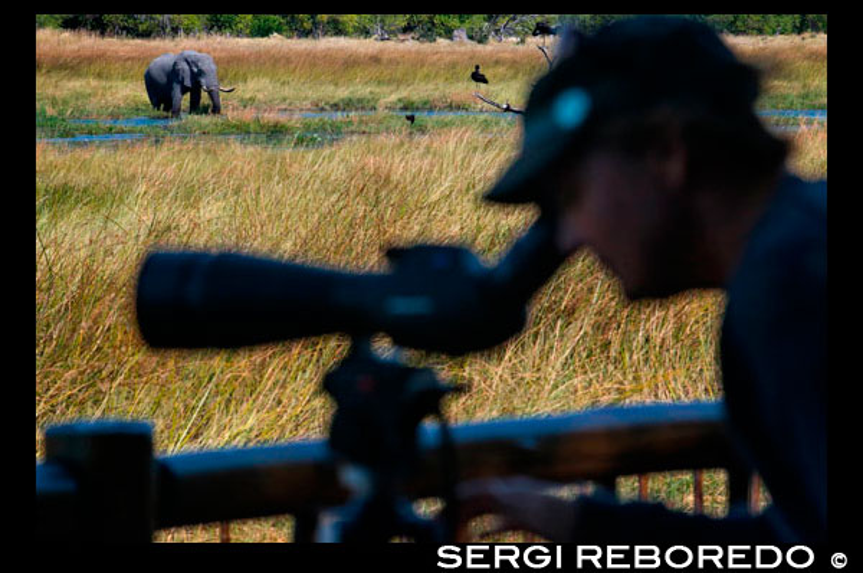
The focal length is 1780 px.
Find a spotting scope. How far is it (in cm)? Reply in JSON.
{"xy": [344, 297], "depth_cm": 157.3}
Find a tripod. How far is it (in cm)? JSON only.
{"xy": [384, 447], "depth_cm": 156.1}
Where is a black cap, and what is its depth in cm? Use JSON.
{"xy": [620, 91], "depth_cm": 154.2}
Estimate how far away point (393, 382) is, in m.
1.56
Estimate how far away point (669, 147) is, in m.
1.54
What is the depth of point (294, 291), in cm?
157.5
